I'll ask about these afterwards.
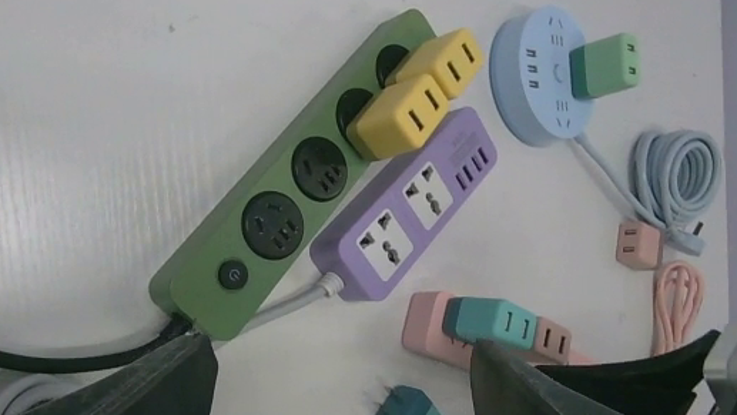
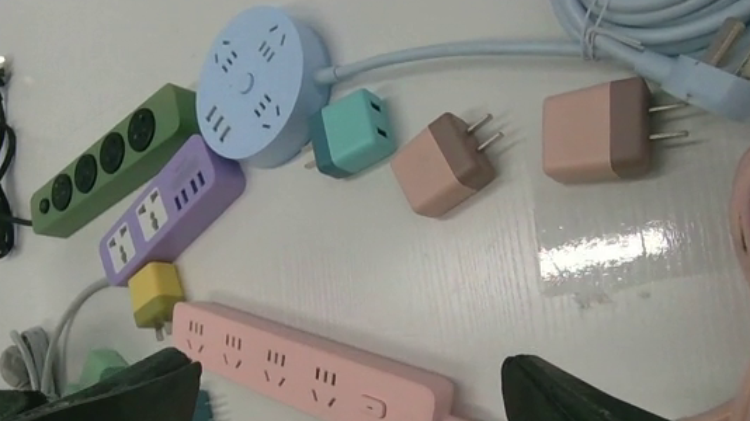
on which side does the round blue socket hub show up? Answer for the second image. left
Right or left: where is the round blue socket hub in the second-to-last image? right
